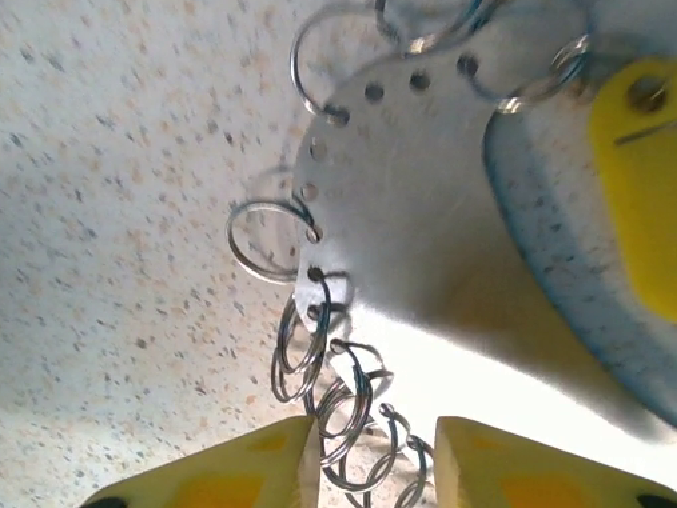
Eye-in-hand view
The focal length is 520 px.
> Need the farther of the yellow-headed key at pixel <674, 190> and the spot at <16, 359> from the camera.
The spot at <16, 359>.
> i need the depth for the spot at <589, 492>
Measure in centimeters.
6 cm.
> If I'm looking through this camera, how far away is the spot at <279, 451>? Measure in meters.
0.08 m.
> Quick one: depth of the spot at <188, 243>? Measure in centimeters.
14 cm.
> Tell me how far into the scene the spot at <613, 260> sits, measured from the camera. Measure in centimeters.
10 cm.
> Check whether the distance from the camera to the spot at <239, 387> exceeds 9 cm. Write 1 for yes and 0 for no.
1
